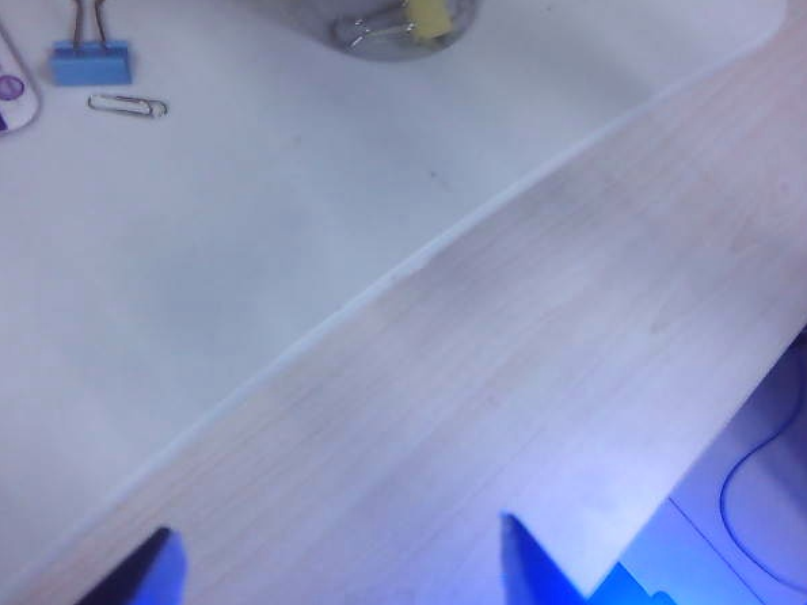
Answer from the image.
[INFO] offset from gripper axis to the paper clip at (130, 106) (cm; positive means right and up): -9, 3
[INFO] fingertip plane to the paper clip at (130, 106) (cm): 17
